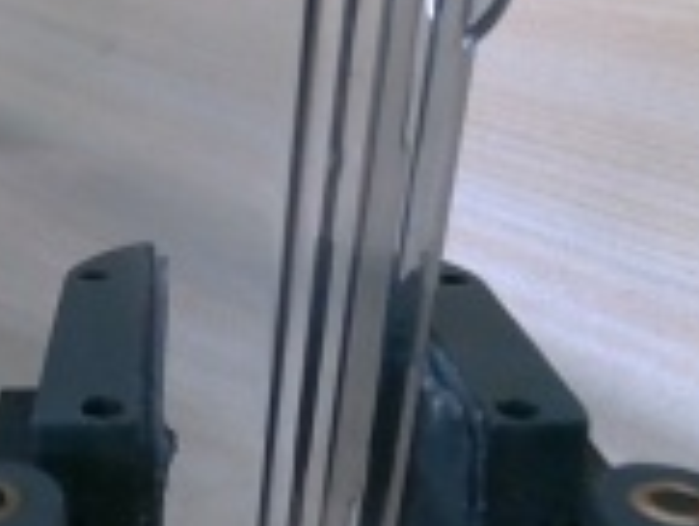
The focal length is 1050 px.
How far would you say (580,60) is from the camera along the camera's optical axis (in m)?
0.200

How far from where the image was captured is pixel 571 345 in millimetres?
170

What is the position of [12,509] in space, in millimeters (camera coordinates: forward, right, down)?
(67, -22, 16)

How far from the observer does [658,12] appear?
0.657 feet

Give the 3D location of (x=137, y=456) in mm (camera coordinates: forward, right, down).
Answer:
(75, -16, 14)

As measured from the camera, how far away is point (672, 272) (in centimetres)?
17.1

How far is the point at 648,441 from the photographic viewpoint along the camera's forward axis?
0.157m

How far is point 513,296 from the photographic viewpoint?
178 mm

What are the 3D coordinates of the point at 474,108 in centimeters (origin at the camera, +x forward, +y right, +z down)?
(20.3, 2.2, -2.9)

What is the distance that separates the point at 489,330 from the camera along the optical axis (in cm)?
9.1

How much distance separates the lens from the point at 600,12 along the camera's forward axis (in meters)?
0.205

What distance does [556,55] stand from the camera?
203mm
